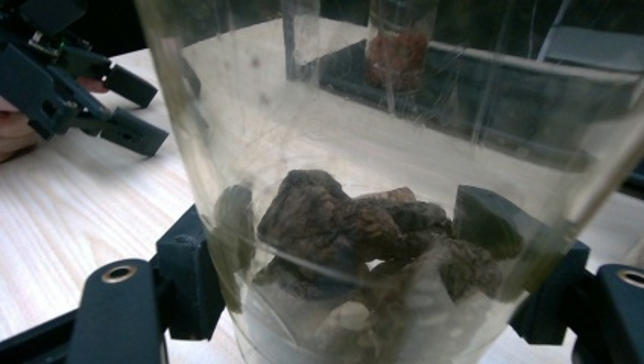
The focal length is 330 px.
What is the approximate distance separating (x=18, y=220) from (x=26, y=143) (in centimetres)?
8.4

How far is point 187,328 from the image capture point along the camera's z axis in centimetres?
7.3

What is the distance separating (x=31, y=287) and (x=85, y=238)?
1.32 inches

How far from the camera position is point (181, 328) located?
73 millimetres

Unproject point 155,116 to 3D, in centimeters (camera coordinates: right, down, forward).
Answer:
(-15.8, -6.3, 31.4)

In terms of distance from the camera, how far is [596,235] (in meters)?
0.199

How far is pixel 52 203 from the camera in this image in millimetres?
212

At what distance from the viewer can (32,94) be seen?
19.9 cm

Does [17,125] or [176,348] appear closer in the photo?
[176,348]

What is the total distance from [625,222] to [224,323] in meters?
0.248

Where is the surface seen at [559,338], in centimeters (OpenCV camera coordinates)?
(5.3, 3.5, 7.3)

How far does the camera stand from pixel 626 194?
230 mm

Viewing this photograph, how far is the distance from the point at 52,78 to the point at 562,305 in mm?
270

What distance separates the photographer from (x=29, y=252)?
18.1cm

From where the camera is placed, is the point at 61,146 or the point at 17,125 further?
the point at 61,146

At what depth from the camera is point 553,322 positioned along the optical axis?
0.236ft

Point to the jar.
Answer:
(380, 152)

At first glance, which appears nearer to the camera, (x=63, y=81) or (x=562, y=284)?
(x=562, y=284)
